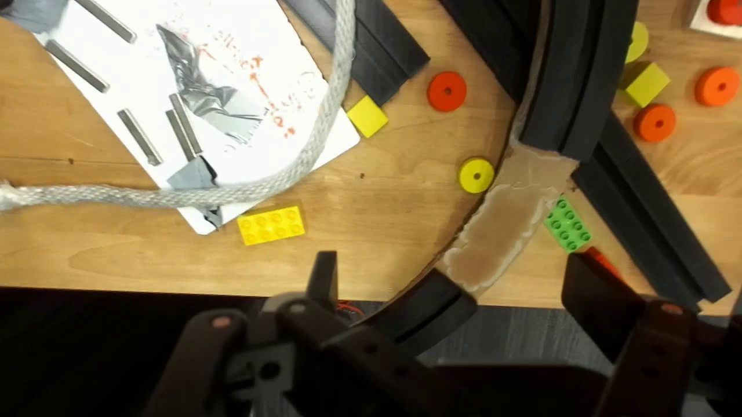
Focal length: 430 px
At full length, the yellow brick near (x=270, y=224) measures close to 2.7 inches.
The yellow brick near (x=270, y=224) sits 17.6 inches from the camera.
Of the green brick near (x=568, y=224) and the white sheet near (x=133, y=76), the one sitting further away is the green brick.
